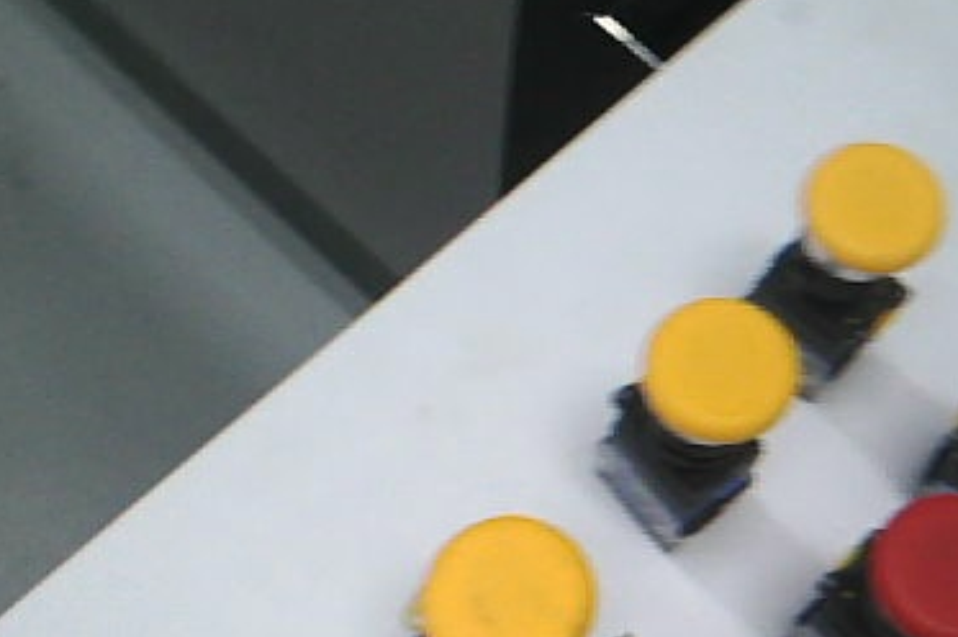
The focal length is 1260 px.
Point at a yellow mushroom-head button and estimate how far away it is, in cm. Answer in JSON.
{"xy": [507, 599], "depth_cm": 27.2}
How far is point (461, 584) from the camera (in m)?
0.27
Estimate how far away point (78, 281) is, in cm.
115.9
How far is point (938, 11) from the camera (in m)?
0.45
